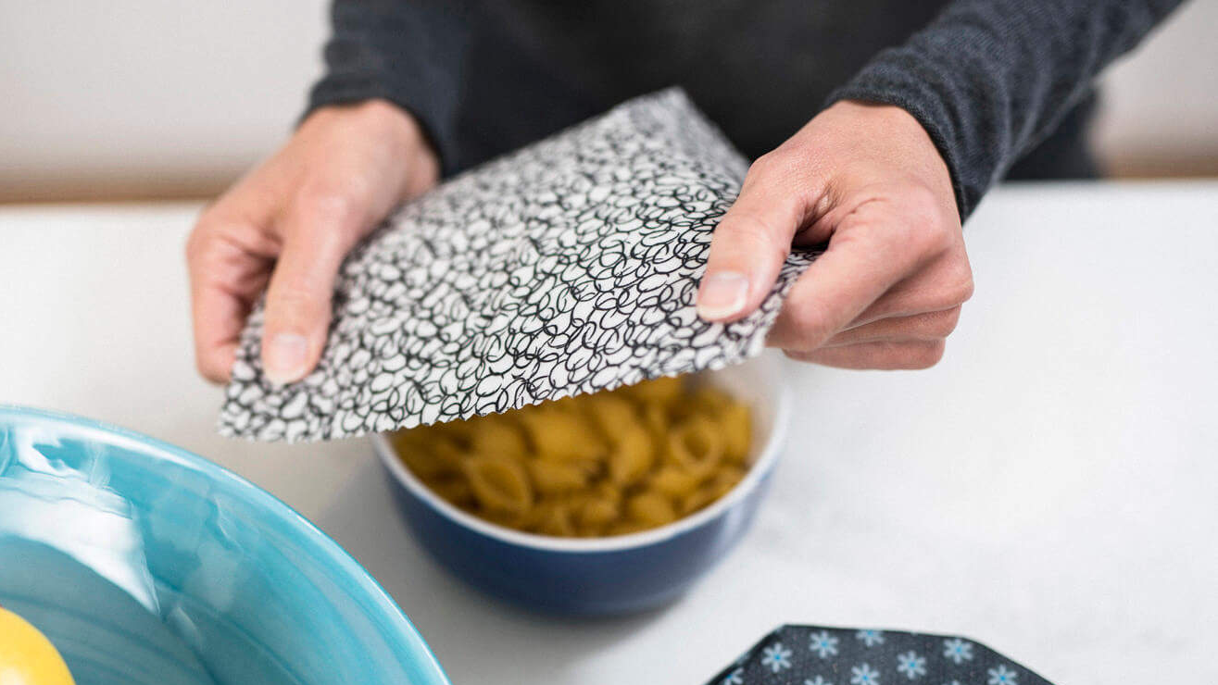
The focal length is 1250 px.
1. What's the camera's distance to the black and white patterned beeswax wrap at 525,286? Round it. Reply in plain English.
From the lens, the black and white patterned beeswax wrap at 525,286 is about 40 centimeters away.
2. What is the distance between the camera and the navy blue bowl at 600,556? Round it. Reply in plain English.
The z-distance from the camera to the navy blue bowl at 600,556 is 43 centimeters.
